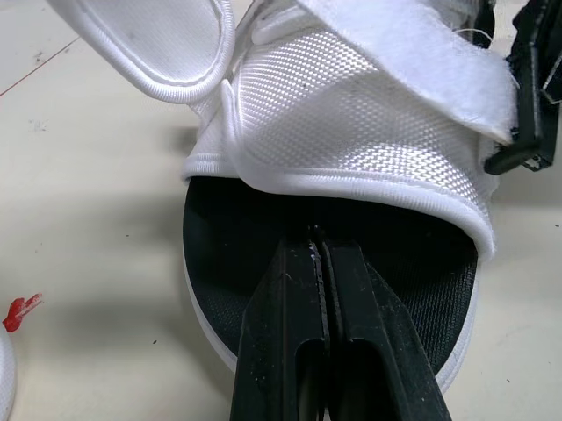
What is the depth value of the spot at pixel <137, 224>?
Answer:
Around 127 mm.
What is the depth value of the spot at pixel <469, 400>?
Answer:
Around 84 mm.
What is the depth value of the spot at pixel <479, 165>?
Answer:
Around 89 mm.
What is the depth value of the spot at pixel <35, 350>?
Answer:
Around 101 mm.
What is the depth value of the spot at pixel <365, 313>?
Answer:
Around 60 mm.
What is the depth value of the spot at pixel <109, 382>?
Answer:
Around 94 mm.
